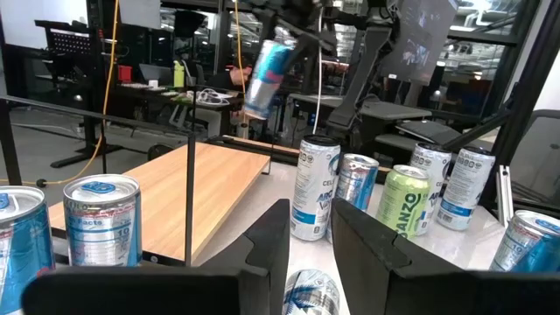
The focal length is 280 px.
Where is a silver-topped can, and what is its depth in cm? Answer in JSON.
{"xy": [311, 296], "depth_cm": 24.8}
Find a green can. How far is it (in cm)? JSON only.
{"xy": [407, 182], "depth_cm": 42.3}
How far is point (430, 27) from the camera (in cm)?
110.7
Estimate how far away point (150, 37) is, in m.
3.160
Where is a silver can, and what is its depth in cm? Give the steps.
Position in the image: (319, 149)
Edge pixels: (307, 240), (322, 135)
Size in the image = √((322 − 307)² + (240 − 135)²) = 106 px
True size ≈ 15.7 cm
Depth = focal length × true size / size in the image = 280 × 15.7 / 106 = 41.5 cm
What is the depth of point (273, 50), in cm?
49.5
